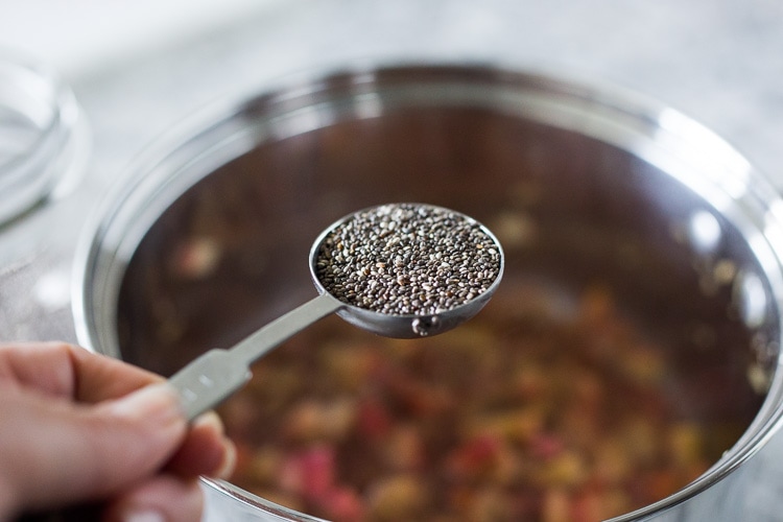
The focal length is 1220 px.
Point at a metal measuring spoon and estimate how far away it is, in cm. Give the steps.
Position in the image: (370, 288)
Edges: (172, 382), (489, 232)
Apparent size = √((489 - 172)² + (382 - 232)²) = 351 px
Actual size ≈ 8.7 cm
Depth = focal length · actual size / apparent size = 1220 · 8.7 / 351 = 30.2 cm
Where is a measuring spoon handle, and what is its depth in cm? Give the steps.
Position in the image: (239, 358)
Edges: (181, 400), (333, 298)
Apparent size = √((333 - 181)² + (400 - 298)²) = 183 px
Actual size ≈ 3.7 cm
Depth = focal length · actual size / apparent size = 1220 · 3.7 / 183 = 24.7 cm
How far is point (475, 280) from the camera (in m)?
0.303
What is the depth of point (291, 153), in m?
0.407
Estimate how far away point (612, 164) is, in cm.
40.2
